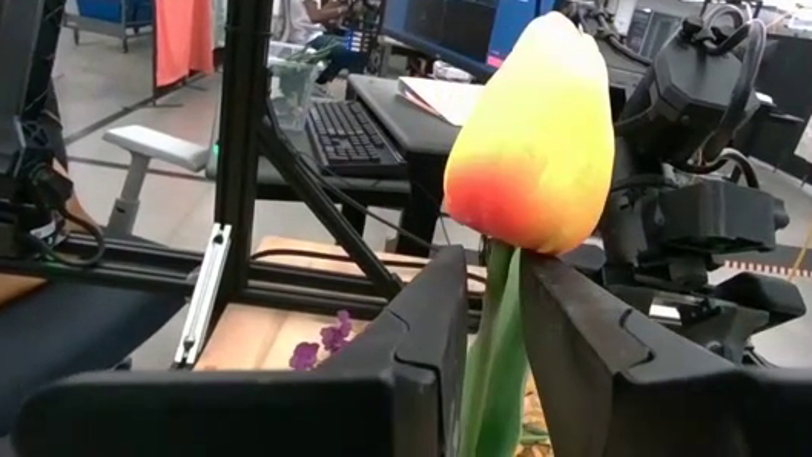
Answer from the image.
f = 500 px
Q: how far to the yellow-orange tulip from the fingertips
Roughly is fine. Tell me briefly.
A: The fingertips are 25 millimetres from the yellow-orange tulip.
